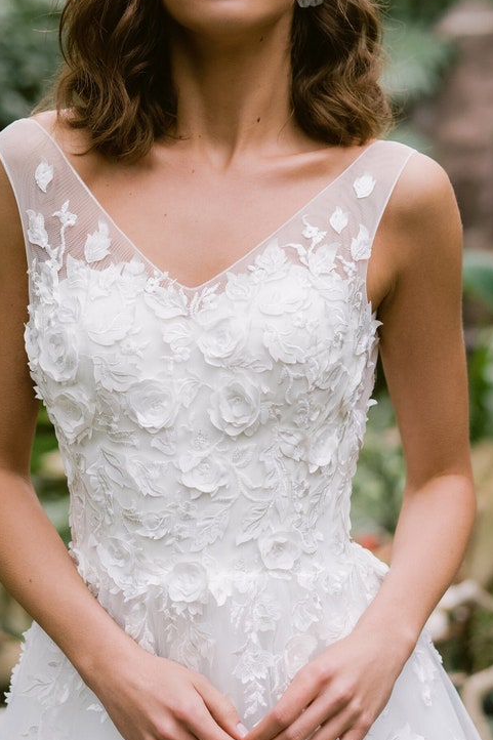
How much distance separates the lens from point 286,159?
167cm

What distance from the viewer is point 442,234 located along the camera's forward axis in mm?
1648

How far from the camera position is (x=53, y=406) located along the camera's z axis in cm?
157

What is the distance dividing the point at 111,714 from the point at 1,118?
5.80 meters

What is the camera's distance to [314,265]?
1559 mm

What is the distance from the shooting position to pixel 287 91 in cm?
174

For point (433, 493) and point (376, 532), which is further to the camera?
point (376, 532)

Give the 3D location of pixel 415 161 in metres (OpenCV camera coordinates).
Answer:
(0.23, -0.29, 1.64)

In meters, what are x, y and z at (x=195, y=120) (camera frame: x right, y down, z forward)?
(-0.07, -0.36, 1.69)

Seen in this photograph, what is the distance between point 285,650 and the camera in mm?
1573

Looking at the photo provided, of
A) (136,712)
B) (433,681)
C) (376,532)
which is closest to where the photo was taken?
(136,712)

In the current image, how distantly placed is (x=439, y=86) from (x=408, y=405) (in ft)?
30.2

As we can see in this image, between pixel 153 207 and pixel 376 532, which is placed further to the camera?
pixel 376 532

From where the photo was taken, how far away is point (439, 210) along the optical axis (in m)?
1.64

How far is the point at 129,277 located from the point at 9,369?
23 centimetres

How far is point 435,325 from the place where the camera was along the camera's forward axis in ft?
5.51

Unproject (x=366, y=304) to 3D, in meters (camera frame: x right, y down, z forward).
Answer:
(0.16, -0.09, 1.62)

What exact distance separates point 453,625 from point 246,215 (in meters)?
2.15

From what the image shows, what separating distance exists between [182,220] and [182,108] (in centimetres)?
21

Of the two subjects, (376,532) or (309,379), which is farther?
(376,532)

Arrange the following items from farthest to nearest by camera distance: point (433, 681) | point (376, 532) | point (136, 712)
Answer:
point (376, 532), point (433, 681), point (136, 712)

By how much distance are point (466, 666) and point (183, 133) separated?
230 cm

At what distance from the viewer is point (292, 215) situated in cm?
160
